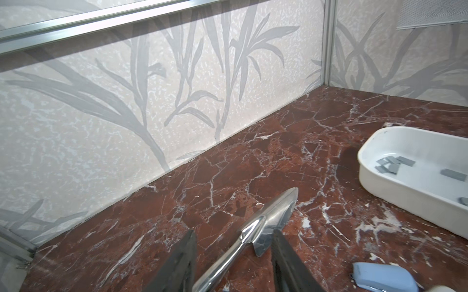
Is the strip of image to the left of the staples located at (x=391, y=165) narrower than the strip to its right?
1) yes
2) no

2

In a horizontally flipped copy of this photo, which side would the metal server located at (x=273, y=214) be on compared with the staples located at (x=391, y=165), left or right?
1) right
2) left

1

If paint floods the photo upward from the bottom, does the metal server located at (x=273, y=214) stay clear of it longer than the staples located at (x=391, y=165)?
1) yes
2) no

2

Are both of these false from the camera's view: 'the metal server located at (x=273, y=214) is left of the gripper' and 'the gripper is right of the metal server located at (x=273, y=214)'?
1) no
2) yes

2

